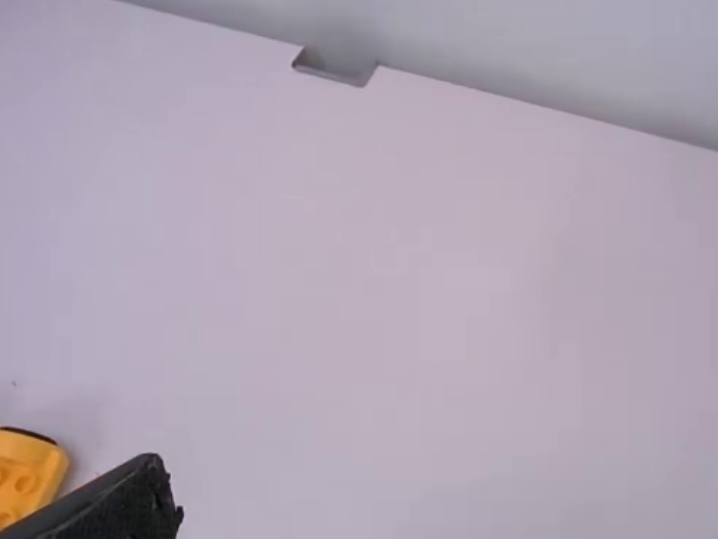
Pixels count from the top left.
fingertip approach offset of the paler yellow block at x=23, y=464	0.122 metres.
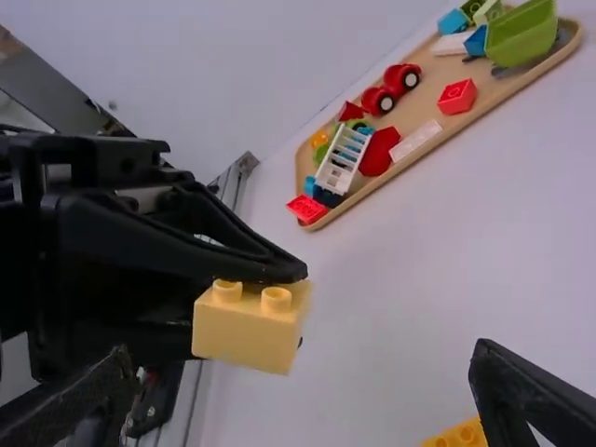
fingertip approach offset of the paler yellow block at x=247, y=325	0.017 metres.
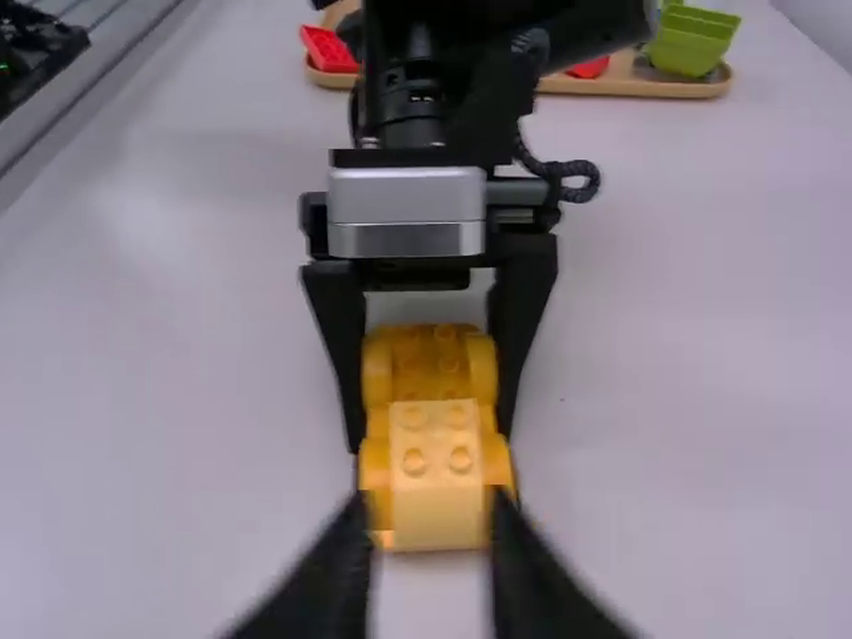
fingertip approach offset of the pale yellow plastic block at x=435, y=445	0.079 metres.
